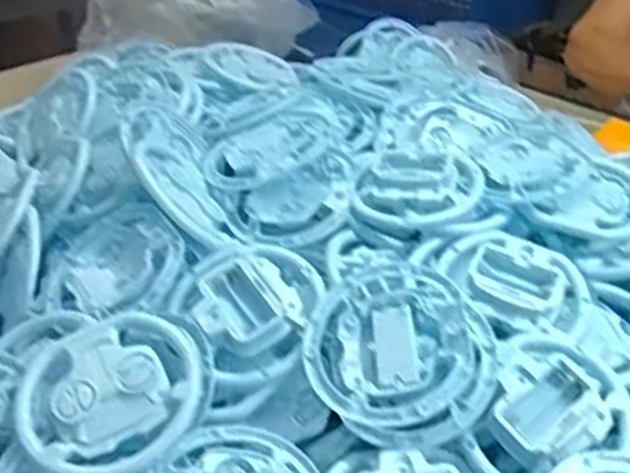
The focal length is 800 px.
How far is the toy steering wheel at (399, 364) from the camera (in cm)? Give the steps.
Edge pixels: (302, 352), (496, 352)
True span ≈ 11.9 cm
Span in pixels = 496 − 302 = 194 px
Depth = focal length × true span ÷ span in pixels = 800 × 11.9 ÷ 194 = 49.1 cm
